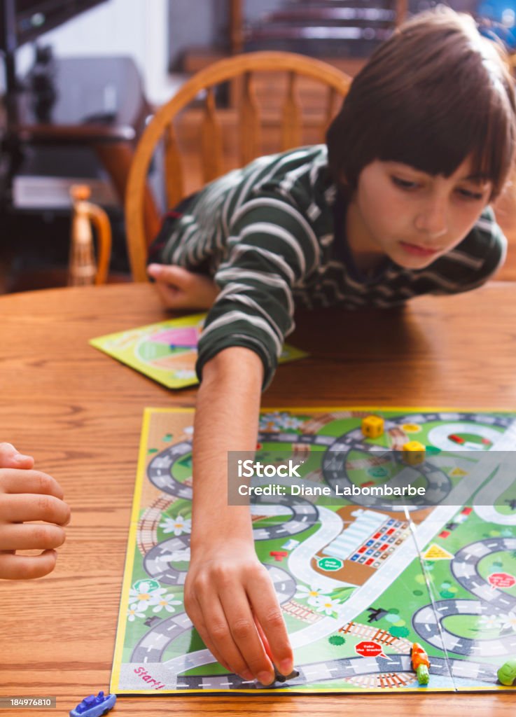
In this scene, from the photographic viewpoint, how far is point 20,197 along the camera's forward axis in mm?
2205

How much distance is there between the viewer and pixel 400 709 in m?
0.47

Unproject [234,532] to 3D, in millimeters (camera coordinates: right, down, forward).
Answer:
(-17, 122, 573)

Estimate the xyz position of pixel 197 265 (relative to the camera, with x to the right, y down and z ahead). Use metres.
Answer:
(-0.08, -0.12, 1.07)

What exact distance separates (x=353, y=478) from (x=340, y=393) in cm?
15

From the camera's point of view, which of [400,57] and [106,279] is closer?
[400,57]

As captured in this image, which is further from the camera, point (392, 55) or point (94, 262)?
point (94, 262)

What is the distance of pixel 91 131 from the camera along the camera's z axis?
6.29 feet

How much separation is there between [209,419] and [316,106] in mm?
3276

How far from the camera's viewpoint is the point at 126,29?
141 inches

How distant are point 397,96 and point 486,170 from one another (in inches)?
4.8

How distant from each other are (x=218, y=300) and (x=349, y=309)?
0.28 m

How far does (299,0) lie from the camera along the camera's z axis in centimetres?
368

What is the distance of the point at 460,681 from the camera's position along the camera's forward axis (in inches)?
19.3

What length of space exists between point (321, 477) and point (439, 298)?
0.45 metres

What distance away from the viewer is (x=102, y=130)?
1921 millimetres

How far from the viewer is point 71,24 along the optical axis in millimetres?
3398

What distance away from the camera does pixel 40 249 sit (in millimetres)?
2232

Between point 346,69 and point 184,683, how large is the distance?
138 inches

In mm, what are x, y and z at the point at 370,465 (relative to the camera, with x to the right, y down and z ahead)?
(97, 92, 705)

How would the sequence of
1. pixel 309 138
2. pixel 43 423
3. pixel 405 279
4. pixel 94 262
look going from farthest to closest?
1. pixel 309 138
2. pixel 94 262
3. pixel 405 279
4. pixel 43 423

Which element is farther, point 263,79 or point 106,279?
point 263,79

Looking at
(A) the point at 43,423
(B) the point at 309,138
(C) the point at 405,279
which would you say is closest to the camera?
(A) the point at 43,423
